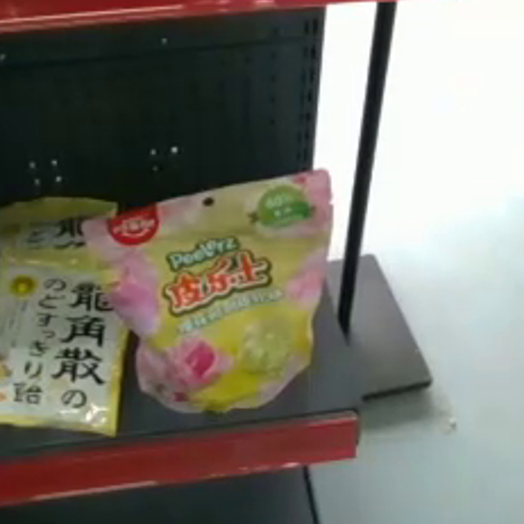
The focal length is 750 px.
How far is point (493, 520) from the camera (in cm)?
112.4
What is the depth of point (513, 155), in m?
1.550
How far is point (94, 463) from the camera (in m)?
0.619
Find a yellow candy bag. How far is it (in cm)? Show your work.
Pixel: (212, 257)
Edges: (126, 321), (323, 279)
Span in pixels = √((323 − 126)² + (321 − 279)²) = 201 px
Real span ≈ 15.2 cm
Depth = focal length × real span / span in pixels = 750 × 15.2 / 201 = 56.7 cm
